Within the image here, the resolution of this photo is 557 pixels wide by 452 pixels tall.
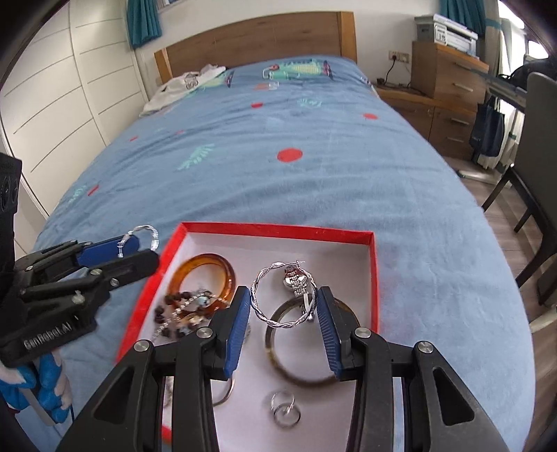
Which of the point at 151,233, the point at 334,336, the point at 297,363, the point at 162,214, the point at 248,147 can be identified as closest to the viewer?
the point at 334,336

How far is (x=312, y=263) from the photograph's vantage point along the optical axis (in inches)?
8.02

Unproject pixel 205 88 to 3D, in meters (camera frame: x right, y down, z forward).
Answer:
(-0.457, -0.882, 0.985)

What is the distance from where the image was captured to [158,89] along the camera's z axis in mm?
1092

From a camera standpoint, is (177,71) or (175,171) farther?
(177,71)

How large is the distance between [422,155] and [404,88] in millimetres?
1303

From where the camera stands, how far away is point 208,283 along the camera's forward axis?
8.24 inches

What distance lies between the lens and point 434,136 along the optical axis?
1097 mm

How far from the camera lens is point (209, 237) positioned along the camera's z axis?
0.753 ft

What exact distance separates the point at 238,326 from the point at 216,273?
0.449 feet

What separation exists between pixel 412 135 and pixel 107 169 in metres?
0.890

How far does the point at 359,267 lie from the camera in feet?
0.606

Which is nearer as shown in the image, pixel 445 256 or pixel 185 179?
pixel 445 256

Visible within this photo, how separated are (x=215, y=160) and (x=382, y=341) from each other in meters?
0.393

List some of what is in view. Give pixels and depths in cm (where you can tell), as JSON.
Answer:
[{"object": "red tray", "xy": [373, 278], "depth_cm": 15.4}, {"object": "headboard", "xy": [258, 38]}, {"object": "bed", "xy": [313, 181], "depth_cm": 28.7}]

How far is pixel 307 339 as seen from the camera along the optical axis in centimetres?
16.1

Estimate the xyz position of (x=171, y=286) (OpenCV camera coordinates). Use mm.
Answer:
(-118, 52, 201)

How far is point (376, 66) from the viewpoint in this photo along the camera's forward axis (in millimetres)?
1102
